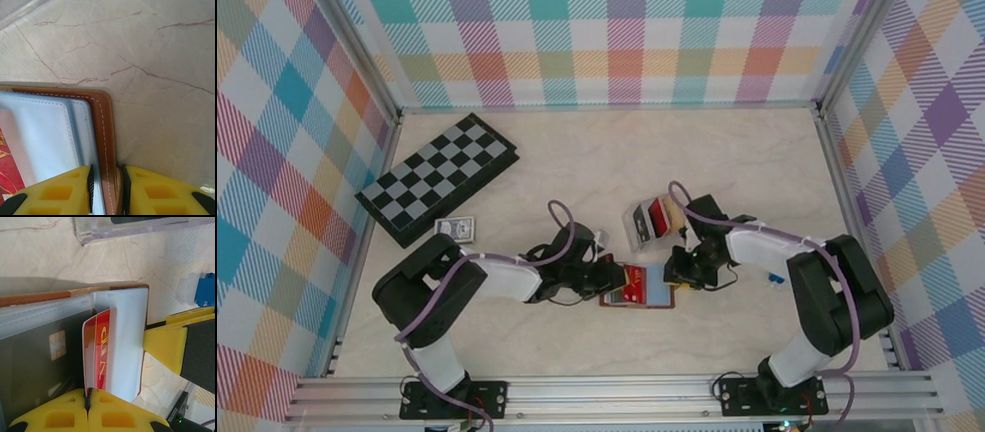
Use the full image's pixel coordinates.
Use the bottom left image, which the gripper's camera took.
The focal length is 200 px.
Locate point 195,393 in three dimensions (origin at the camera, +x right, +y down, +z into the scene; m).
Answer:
(0.272, 0.216, 0.630)

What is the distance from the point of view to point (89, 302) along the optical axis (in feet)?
0.33

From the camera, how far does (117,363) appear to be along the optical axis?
0.13 meters

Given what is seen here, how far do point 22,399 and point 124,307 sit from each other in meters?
0.08

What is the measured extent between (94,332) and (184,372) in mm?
82

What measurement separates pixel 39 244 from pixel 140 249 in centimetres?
9.3

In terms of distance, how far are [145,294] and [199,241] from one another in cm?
20.0

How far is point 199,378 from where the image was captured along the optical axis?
0.14 m

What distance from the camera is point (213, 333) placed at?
0.13 m

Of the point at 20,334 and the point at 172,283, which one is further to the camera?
the point at 172,283

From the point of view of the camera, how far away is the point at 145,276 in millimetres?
166

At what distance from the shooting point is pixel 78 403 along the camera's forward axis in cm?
7.4

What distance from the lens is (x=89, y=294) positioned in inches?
3.96

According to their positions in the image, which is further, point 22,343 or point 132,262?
point 132,262

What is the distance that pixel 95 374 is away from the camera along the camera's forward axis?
0.10 metres

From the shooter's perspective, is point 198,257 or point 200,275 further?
point 200,275

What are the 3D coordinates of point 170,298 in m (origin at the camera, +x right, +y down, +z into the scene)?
(0.072, -0.031, 0.233)
